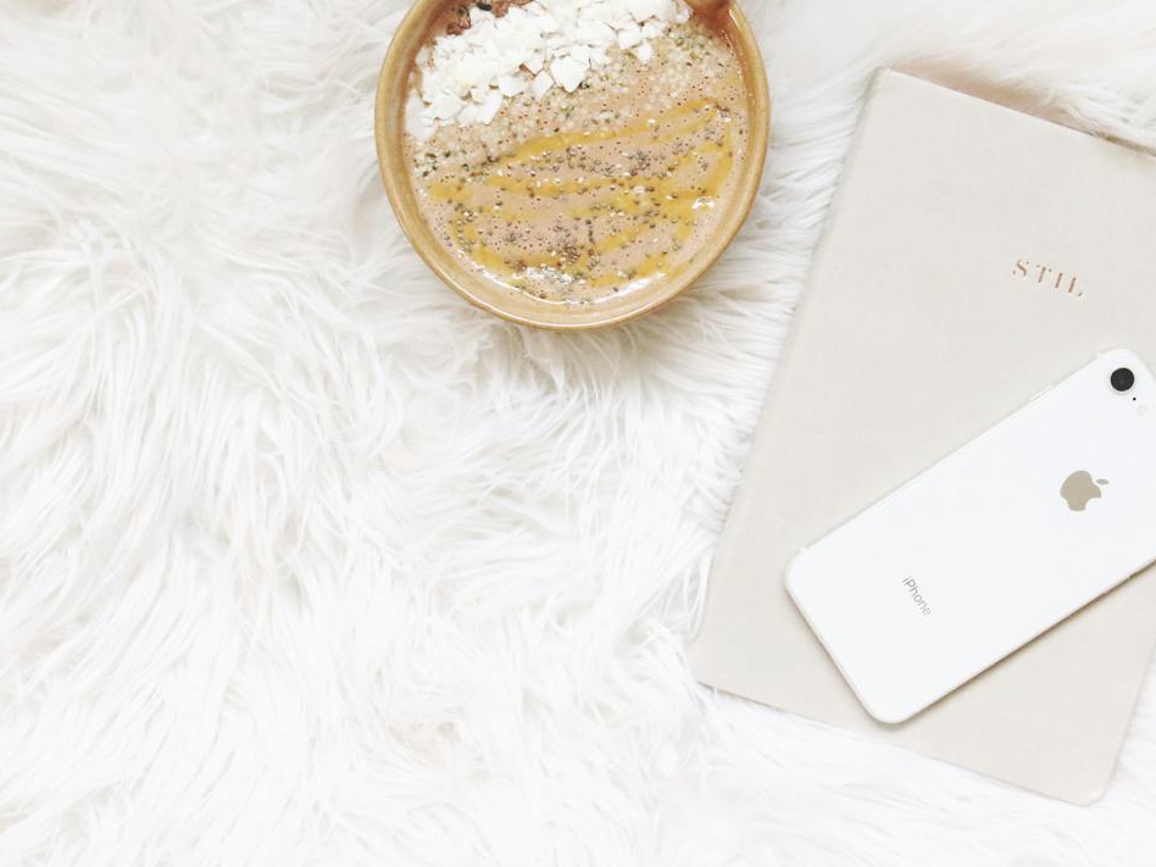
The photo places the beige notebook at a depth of 465 mm.
